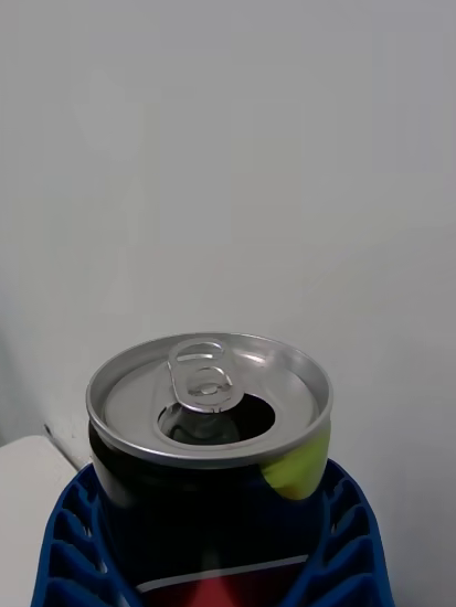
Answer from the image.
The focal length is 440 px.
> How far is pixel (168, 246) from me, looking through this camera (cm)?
30.2
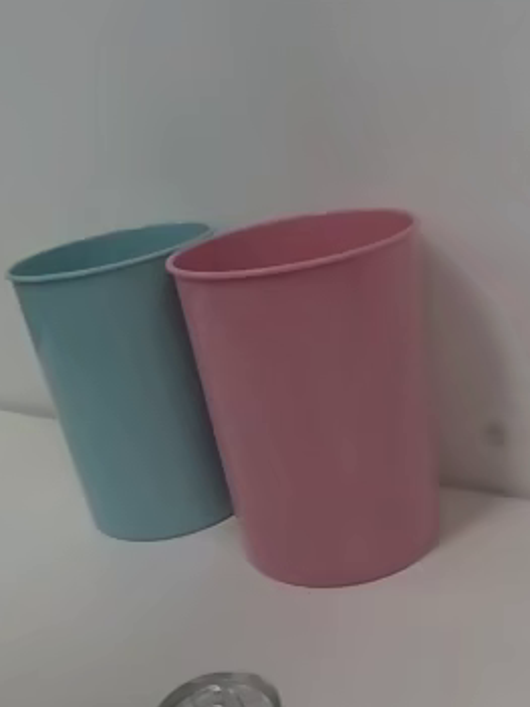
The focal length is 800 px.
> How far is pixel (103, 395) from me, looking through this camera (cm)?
58.6
